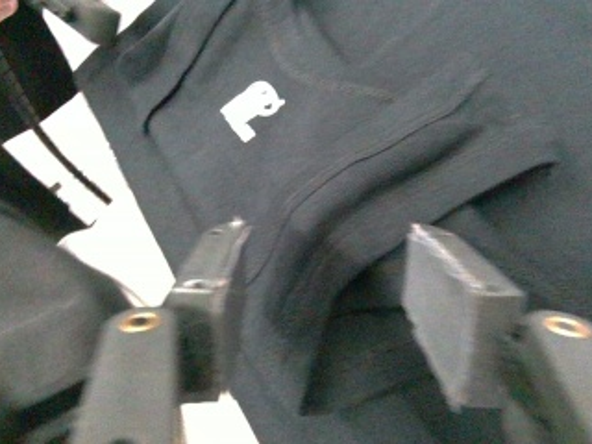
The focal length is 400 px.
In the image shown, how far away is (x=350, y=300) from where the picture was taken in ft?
0.456

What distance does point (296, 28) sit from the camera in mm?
183

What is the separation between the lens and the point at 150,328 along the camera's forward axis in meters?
0.065

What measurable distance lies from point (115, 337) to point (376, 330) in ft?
0.317

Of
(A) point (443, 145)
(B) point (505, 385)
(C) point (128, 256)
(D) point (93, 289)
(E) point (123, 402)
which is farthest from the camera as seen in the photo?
(C) point (128, 256)

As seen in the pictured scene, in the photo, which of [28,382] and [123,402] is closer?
[123,402]

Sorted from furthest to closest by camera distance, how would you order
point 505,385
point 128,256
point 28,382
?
point 128,256 → point 28,382 → point 505,385

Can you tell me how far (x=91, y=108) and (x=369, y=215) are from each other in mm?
205

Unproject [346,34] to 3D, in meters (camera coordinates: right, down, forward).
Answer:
(0.024, -0.090, 0.192)

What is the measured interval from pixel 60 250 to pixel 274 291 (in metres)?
0.224

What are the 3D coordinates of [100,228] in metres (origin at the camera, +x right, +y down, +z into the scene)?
(-0.160, 0.005, 0.325)

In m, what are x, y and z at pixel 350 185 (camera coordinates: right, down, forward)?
(0.018, -0.012, 0.133)

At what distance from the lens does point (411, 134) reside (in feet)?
0.448

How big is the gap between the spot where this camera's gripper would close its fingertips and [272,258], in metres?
0.033

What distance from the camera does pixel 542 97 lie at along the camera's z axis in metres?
0.146

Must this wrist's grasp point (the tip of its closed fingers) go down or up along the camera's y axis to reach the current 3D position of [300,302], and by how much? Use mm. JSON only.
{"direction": "down", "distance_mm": 20}

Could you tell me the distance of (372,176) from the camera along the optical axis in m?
0.132

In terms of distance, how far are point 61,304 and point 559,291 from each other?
0.271m

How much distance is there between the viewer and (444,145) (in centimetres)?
13.3

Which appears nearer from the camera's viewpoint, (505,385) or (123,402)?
(123,402)

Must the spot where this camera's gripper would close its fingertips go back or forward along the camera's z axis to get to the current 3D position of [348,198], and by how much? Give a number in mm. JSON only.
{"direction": "forward", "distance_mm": 19}

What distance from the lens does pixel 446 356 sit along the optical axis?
0.259 feet

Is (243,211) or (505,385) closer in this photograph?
(505,385)

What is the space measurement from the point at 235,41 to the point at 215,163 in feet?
0.207

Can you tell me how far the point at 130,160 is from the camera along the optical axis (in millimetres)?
218

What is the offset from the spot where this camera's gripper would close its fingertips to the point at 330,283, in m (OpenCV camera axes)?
(0.005, 0.013, 0.016)

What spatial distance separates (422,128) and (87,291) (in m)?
0.233
